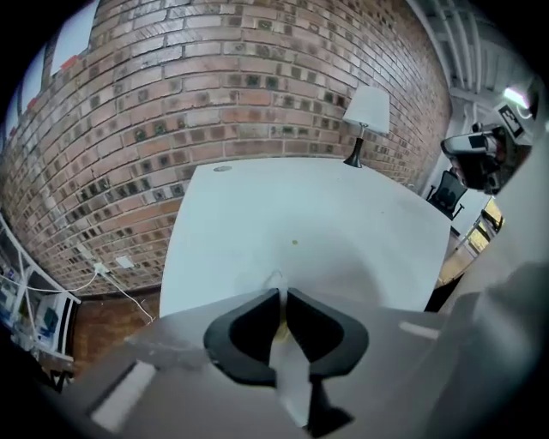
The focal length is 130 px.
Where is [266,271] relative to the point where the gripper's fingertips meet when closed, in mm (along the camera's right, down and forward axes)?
(-20, 0, 28)

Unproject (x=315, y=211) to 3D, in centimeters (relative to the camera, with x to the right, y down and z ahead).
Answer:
(6.8, -2.1, 22.8)

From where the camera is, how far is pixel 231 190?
27.0 cm

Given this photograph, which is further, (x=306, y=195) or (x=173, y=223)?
(x=173, y=223)

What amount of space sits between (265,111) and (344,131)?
42.6 centimetres

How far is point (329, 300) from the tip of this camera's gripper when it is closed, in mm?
52

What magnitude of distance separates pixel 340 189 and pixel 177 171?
55.7cm

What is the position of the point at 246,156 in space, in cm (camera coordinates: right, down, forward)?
(-12.2, -26.4, 47.4)

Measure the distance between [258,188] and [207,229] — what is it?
0.494ft

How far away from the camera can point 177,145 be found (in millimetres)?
345

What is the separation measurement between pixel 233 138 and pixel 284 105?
0.761 ft

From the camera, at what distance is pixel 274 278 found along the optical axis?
0.444 ft

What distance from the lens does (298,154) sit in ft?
1.808

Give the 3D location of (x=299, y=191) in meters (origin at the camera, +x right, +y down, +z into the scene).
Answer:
(0.050, -0.070, 0.283)

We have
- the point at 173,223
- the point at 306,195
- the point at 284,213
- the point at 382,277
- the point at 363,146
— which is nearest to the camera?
the point at 382,277

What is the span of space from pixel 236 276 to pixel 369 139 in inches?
38.78

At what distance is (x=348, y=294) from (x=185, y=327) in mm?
177

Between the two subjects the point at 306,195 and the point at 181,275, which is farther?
the point at 306,195

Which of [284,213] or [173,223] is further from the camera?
[173,223]

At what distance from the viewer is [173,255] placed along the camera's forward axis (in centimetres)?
13.9

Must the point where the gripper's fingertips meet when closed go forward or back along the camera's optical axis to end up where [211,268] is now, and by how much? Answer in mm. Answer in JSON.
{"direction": "forward", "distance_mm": 23}

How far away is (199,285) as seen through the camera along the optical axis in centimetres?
11.7

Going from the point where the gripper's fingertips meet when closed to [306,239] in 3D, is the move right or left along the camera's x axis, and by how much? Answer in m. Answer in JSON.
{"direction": "right", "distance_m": 0.033}

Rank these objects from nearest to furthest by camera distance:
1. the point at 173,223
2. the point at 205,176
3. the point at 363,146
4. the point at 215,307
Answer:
the point at 215,307 < the point at 205,176 < the point at 173,223 < the point at 363,146

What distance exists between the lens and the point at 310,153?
0.569 meters

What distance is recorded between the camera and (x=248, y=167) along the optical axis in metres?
0.397

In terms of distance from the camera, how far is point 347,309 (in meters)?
0.107
